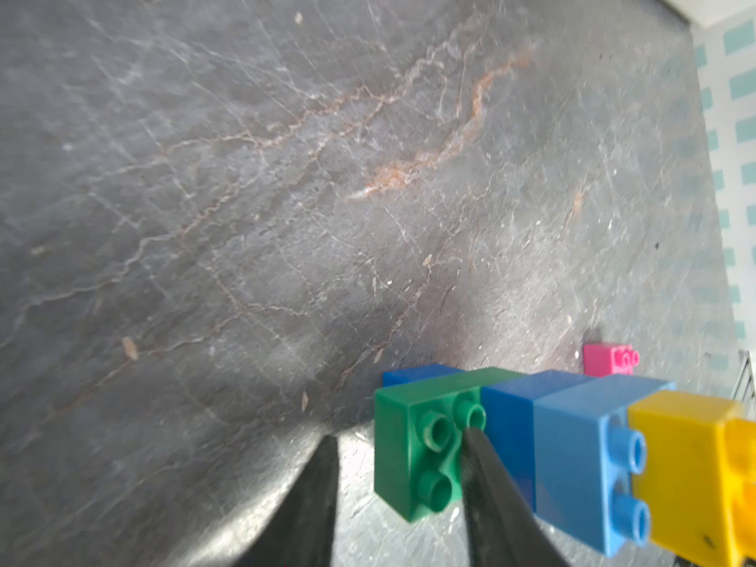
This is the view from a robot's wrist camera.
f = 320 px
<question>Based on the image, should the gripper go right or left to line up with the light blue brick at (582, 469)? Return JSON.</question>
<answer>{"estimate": "right"}</answer>
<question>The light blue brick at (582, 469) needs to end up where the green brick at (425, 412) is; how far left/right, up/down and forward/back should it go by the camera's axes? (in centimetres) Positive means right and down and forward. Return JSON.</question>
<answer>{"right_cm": -4.0, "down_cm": -0.9, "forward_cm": 1.3}</answer>
